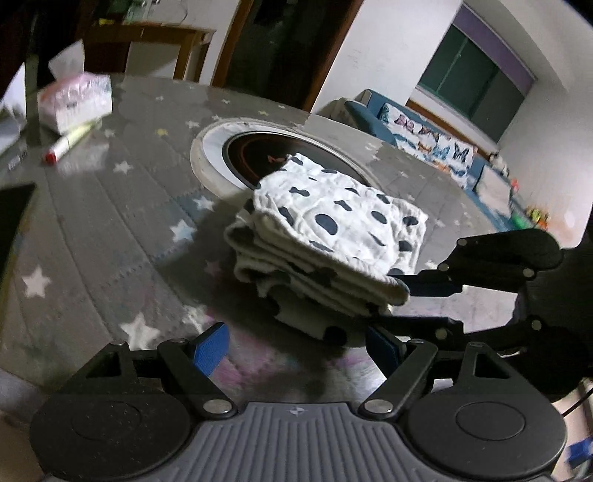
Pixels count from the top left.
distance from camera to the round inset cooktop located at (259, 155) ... 0.36 metres
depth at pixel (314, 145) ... 0.47 metres
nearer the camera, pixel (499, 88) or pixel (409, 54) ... Pixel (409, 54)
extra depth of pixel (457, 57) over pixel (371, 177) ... 1.73 metres
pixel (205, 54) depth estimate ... 1.64 metres
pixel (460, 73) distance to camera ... 2.35 metres
